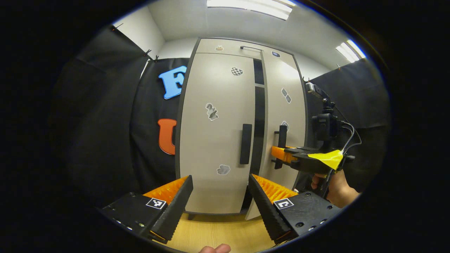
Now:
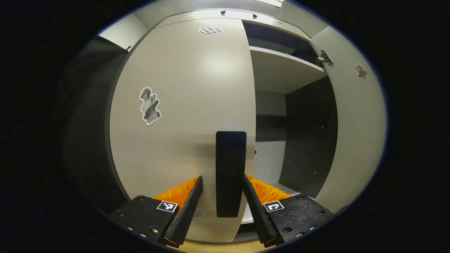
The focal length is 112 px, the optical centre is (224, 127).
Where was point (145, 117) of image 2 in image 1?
[210, 117]
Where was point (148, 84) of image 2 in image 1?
[209, 101]
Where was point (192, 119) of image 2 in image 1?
[232, 120]
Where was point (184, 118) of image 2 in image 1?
[228, 119]
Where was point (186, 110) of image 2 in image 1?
[229, 116]
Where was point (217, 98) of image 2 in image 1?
[241, 113]
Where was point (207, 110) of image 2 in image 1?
[237, 117]
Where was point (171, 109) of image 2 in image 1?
[223, 115]
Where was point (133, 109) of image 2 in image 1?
[201, 113]
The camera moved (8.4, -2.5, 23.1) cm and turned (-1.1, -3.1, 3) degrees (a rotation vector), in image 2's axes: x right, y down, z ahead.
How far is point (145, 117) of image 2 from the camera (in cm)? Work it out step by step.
Match in image 1: (210, 117)
Lens distortion: too large to triangulate
Depth by eye ≈ 13.3 cm
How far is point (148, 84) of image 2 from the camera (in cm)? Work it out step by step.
Match in image 1: (209, 101)
Lens distortion: too large to triangulate
Depth by eye ≈ 13.3 cm
